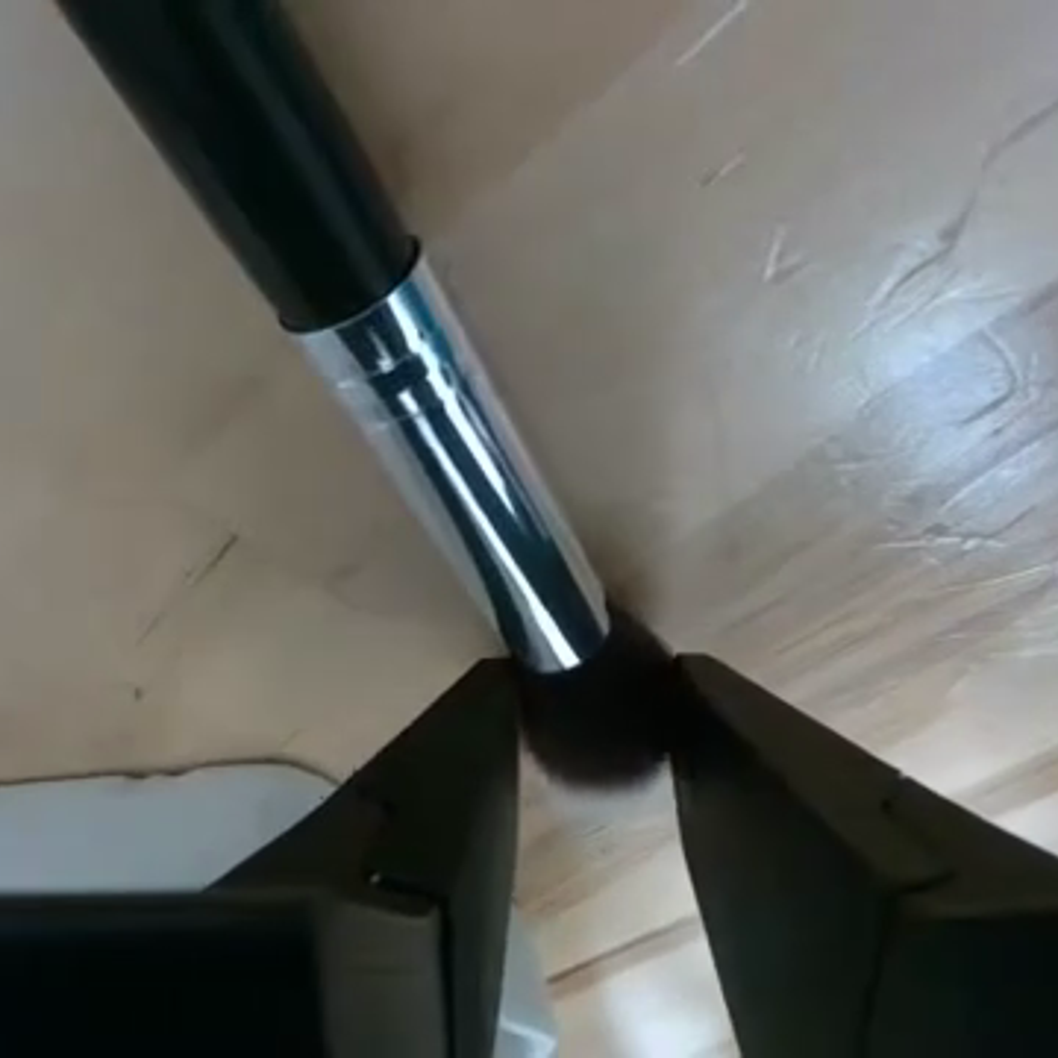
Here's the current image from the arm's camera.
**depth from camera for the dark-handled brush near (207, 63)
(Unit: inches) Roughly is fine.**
2 inches

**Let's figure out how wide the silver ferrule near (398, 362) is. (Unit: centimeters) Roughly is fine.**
1 centimeter

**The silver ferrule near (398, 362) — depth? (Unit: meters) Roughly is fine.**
0.08 meters

